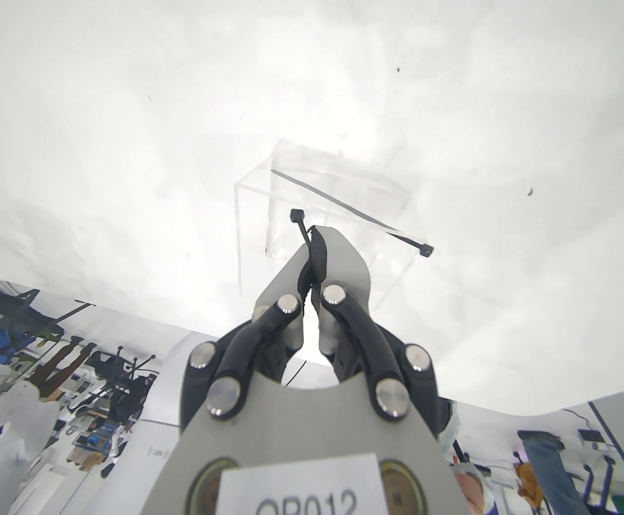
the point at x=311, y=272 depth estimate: 11.0 cm
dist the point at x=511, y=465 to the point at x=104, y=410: 562.0 cm
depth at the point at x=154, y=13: 9.7 cm
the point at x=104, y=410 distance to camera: 326.8 cm
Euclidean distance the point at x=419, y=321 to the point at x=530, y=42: 18.9 cm
